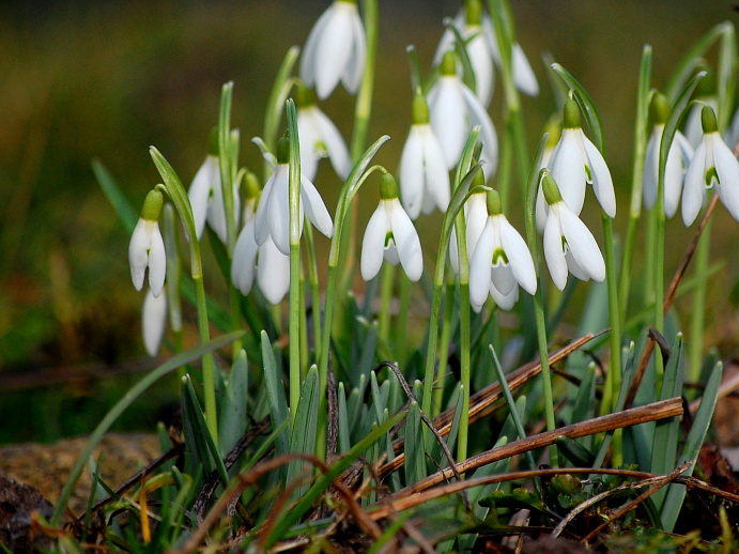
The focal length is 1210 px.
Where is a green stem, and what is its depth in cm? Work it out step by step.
Position in the image: (698, 304)
Opposite edges: (692, 379), (711, 220)
Span in the image = √((711 - 692)² + (379 - 220)²) = 160 px
Actual span ≈ 4.2 cm
Distance from the camera = focal length × actual span / span in the image = 1210 × 4.2 / 160 = 31.8 cm
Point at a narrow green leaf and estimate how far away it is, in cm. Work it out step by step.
Position in the image: (123, 406)
Opposite edges: (50, 522), (236, 332)
Span in the image = √((236 - 50)² + (522 - 332)²) = 266 px
Actual span ≈ 5.1 cm
Distance from the camera = focal length × actual span / span in the image = 1210 × 5.1 / 266 = 23.2 cm
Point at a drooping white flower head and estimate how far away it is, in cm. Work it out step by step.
Position in the image: (579, 167)
Opposite edges: (568, 98), (580, 212)
Span in the image = √((580 - 568)² + (212 - 98)²) = 115 px
Actual span ≈ 2.4 cm
Distance from the camera = focal length × actual span / span in the image = 1210 × 2.4 / 115 = 25.3 cm
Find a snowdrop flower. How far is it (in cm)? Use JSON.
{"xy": [336, 44], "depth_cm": 29.3}
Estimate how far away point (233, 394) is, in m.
0.27
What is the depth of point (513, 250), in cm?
24.2
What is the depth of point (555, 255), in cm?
24.3
